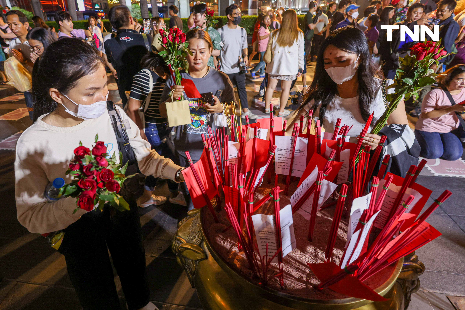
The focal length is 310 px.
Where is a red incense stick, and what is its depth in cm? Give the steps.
Location: (335, 223)
Edge pixels: (326, 262), (345, 184)
Size in pixels = sqrt((345 - 326)**2 + (262 - 184)**2) = 80 px
True size ~ 28.4 cm
Distance = focal length * true size / size in pixels = 310 * 28.4 / 80 = 110.0 cm
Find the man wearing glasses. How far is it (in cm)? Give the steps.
Location: (235, 54)
Edge pixels: (229, 6), (243, 117)
Size in pixels = sqrt((243 - 229)**2 + (117 - 6)**2) = 112 px
True size ~ 170.9 cm
Distance = focal length * true size / size in pixels = 310 * 170.9 / 112 = 473.0 cm
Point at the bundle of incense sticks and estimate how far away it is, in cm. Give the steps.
Location: (278, 233)
Edge pixels: (275, 187), (282, 287)
Size in pixels = sqrt((282 - 275)**2 + (287 - 187)**2) = 100 px
True size ~ 31.9 cm
Distance = focal length * true size / size in pixels = 310 * 31.9 / 100 = 98.9 cm
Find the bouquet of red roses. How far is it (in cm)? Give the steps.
Location: (96, 178)
Edge pixels: (80, 141), (102, 208)
Size in pixels = sqrt((102 - 80)**2 + (208 - 141)**2) = 71 px
True size ~ 24.7 cm
Distance = focal length * true size / size in pixels = 310 * 24.7 / 71 = 107.8 cm
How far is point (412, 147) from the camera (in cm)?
184.3
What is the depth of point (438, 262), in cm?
224.4
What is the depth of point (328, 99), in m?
2.091
